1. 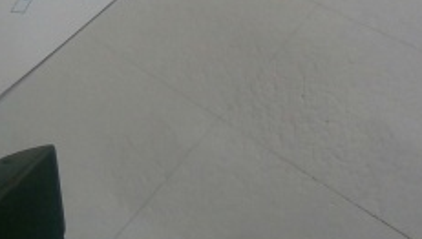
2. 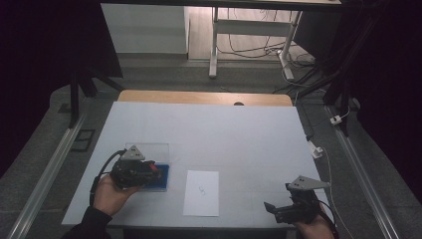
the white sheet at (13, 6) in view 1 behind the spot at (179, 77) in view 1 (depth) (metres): 0.04
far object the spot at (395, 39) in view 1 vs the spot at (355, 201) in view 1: spot at (395, 39) in view 1
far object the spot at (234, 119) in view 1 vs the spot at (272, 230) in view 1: spot at (234, 119) in view 1
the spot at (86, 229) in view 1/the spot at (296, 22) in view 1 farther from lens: spot at (296, 22) in view 1
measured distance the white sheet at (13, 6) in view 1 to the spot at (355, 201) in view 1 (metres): 0.23
